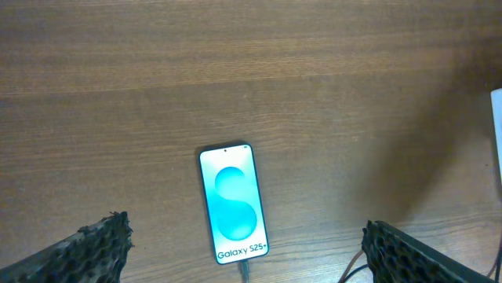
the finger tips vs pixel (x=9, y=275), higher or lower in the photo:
higher
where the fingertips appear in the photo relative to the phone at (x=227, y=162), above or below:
below
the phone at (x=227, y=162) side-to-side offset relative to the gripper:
3.2 cm left
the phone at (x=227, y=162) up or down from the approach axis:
down
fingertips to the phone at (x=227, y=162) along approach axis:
23.3 cm
